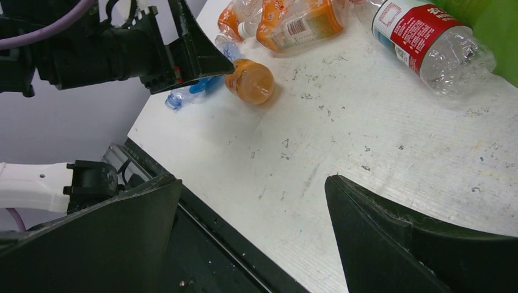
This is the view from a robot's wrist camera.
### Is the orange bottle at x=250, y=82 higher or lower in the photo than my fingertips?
higher

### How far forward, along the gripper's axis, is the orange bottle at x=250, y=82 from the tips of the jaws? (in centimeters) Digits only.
25.3

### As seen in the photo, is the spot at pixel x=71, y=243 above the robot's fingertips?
no

